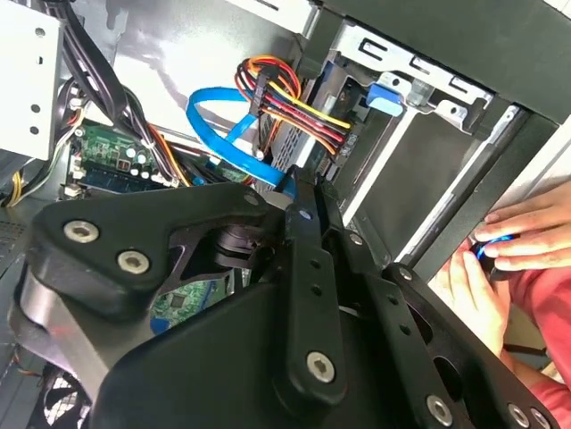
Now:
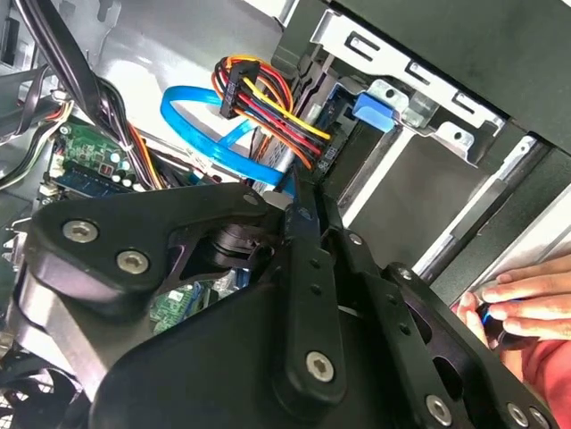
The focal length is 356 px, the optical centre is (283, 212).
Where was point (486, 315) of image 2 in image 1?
[480, 252]
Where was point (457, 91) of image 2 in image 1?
[452, 76]
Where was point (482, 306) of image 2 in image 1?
[475, 244]
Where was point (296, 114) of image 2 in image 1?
[308, 102]
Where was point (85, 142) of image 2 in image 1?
[99, 141]
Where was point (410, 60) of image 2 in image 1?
[413, 56]
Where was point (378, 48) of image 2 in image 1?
[386, 49]
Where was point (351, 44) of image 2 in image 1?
[364, 48]
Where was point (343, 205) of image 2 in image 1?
[357, 182]
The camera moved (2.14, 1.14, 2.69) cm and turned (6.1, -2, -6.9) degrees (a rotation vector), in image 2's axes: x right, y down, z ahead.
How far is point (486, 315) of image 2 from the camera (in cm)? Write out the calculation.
Same point in image 1: (480, 252)
Lens distortion: small
Corrected for the turn = (480, 252) rotated by (-6.1, 2, 6.9) degrees = (492, 318)
Shift in x = 492 - 486 = 6 px, too small to triangulate
Estimated depth ≈ 38.3 cm
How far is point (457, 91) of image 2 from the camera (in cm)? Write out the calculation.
Same point in image 1: (452, 76)
Lens distortion: small
Corrected for the turn = (452, 76) rotated by (-6.1, 2, 6.9) degrees = (475, 137)
Shift in y = 137 - 91 = 46 px
Pixels from centre = 137 - 212 = -75 px
Depth = (focal length * move down - pixels from centre * move ahead) / shift = (356 * 1.14 - (-75) * 2.69) / 46 = (405.84 - (-201.75)) / 46 = 607.59 / 46 = 13.2 cm
